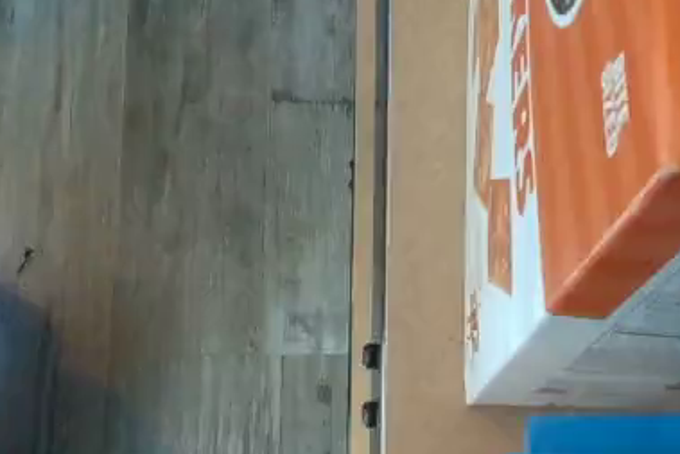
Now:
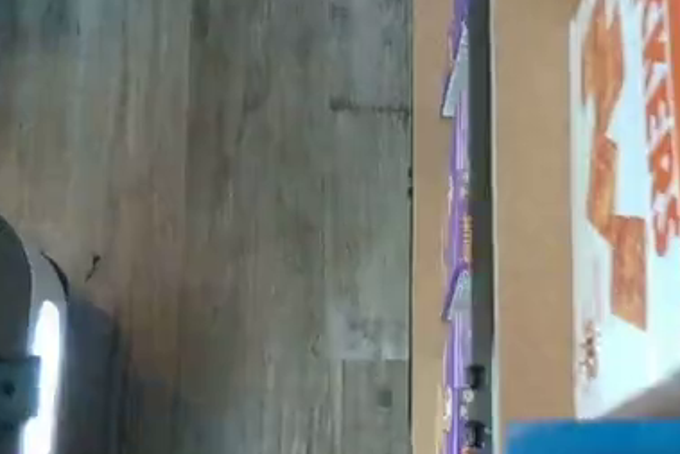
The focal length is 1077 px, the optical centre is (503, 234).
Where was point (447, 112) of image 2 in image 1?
hidden
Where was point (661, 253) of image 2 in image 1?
[520, 212]
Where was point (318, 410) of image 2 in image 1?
[256, 406]
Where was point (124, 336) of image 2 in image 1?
[56, 330]
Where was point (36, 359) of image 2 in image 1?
out of view
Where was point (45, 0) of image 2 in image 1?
out of view
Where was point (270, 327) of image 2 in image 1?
[207, 322]
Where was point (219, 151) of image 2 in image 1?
[157, 143]
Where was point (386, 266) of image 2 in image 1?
[327, 260]
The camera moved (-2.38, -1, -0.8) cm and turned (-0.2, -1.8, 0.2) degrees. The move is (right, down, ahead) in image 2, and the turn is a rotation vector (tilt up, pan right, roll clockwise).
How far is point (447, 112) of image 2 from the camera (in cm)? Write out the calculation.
Same point in image 1: hidden, so can't triangulate
Depth ≈ 105.3 cm
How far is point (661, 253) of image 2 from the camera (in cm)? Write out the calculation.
Same point in image 1: (520, 212)
Lens distortion: small
With the camera's turn undone = (520, 212) rotated by (0.2, 1.8, -0.2) degrees = (554, 208)
Shift in x = 554 - 661 = -107 px
Pixels from centre = 554 - 503 = 51 px
Depth = (focal length · move right - pixels from centre · move ahead) / shift = (1077 · (-2.38) - 51 · (-0.8)) / (-107) = (-2563.26 - (-40.8)) / (-107) = -2522.46 / (-107) = 23.6 cm
